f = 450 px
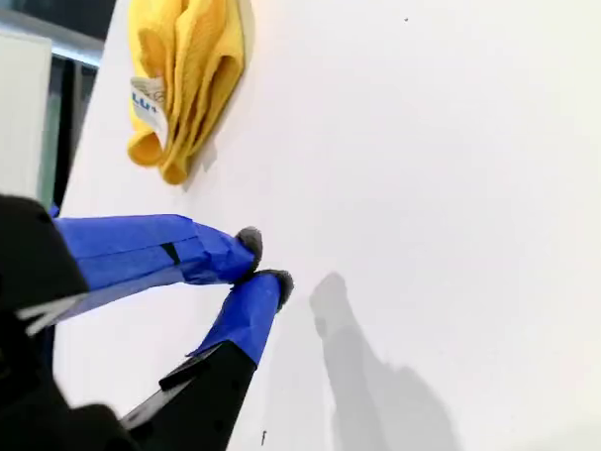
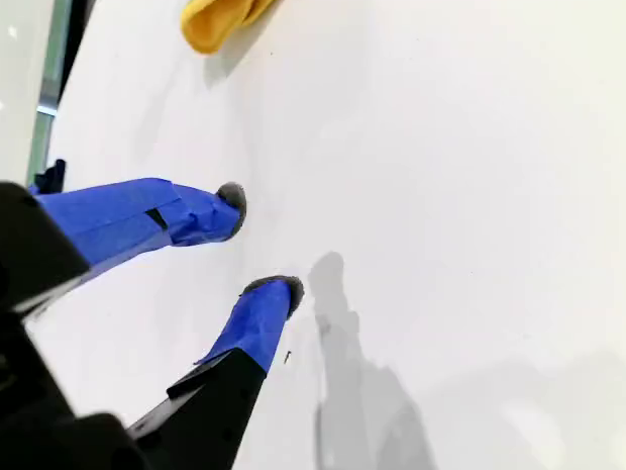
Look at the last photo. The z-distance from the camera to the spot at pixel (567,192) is 12.0 centimetres.
